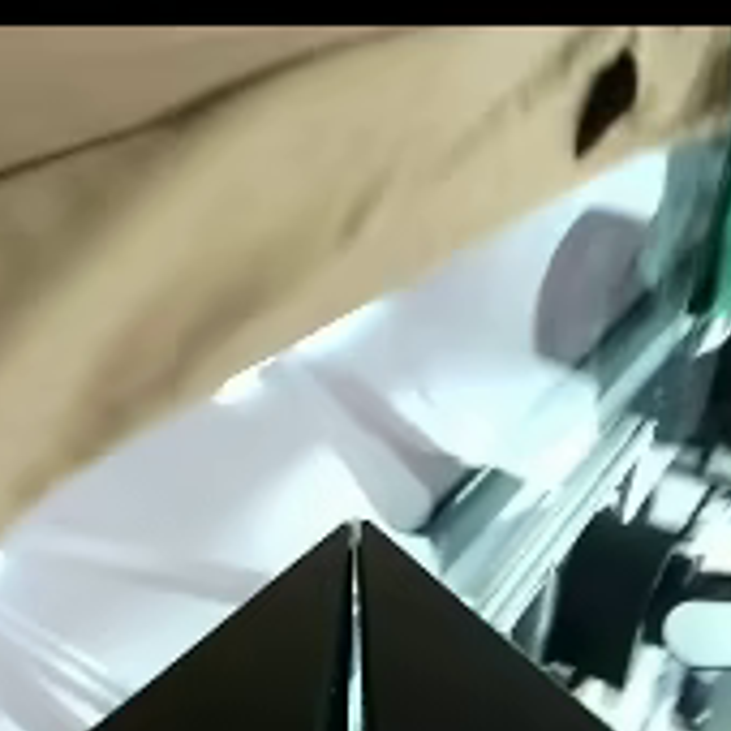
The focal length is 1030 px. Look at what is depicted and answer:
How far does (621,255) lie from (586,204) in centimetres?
12.1

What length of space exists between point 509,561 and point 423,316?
0.303 metres

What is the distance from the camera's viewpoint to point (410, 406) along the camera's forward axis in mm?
569

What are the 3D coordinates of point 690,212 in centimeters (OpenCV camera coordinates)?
(28.7, -13.5, 92.3)

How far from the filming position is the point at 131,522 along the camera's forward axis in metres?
0.391

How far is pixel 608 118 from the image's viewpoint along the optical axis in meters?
0.596

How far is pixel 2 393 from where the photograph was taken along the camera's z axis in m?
0.285

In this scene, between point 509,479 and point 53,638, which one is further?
point 509,479

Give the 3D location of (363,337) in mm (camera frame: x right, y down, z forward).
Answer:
(-1, -13, 497)

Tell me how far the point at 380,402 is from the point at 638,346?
1.449 feet

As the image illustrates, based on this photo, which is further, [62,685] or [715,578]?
[715,578]

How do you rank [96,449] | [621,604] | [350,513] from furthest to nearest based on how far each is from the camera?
1. [621,604]
2. [350,513]
3. [96,449]

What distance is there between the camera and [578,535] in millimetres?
837

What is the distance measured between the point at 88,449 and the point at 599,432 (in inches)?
24.69

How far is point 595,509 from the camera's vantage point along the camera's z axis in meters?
0.861

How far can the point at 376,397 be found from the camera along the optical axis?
0.531m

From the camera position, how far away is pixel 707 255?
96.5cm

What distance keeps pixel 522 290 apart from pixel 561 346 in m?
0.118

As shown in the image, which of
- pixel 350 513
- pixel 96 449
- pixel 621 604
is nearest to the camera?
pixel 96 449

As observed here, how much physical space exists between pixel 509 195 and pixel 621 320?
14.24 inches

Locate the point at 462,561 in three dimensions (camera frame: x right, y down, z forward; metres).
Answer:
(0.063, 0.128, 0.670)

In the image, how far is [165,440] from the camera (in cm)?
39.2

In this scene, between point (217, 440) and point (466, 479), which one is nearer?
point (217, 440)
